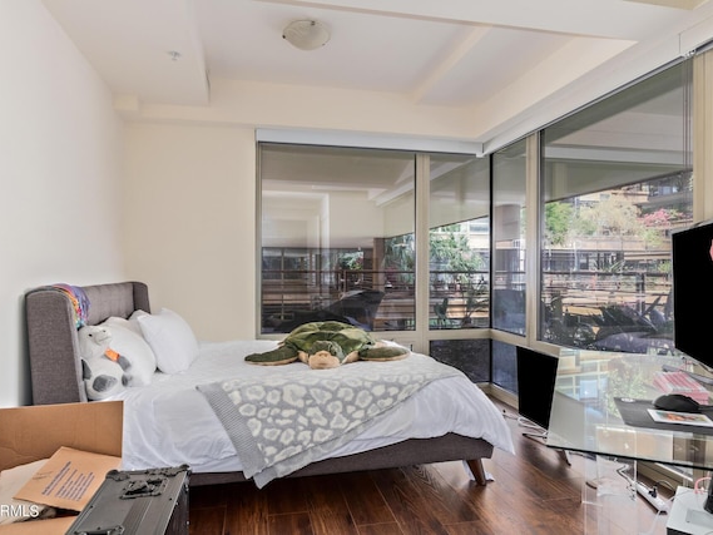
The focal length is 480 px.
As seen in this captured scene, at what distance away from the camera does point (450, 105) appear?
412cm

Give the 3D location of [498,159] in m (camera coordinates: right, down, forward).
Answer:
(1.32, -1.01, 4.45)

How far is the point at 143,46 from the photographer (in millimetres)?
2678

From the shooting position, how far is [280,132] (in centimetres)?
396

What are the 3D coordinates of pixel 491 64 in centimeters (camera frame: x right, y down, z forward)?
(94, -141, 332)

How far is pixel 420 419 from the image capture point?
2423mm

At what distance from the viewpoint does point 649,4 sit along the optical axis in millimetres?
2206

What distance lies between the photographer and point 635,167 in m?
2.87

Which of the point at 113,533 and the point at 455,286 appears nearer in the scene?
the point at 113,533

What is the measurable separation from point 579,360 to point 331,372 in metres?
1.22

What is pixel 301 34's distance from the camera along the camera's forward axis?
2.92 metres

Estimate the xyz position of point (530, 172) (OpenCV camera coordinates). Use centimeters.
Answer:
(141, -77, 387)

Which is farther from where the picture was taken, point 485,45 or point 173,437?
point 485,45

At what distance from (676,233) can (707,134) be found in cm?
78

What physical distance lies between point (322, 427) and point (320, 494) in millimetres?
483

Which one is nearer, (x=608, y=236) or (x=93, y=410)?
(x=93, y=410)

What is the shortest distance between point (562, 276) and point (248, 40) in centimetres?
275

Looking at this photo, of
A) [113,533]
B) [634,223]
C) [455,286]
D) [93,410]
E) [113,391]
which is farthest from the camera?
[455,286]

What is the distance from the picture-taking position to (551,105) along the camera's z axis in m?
3.43

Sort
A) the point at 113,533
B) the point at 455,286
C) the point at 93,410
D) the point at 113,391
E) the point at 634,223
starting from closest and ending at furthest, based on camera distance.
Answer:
the point at 113,533 < the point at 93,410 < the point at 113,391 < the point at 634,223 < the point at 455,286

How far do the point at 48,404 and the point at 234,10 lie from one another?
7.45 feet

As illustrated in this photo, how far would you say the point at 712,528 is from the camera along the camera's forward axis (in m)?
1.49

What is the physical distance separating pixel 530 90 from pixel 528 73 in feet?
0.47
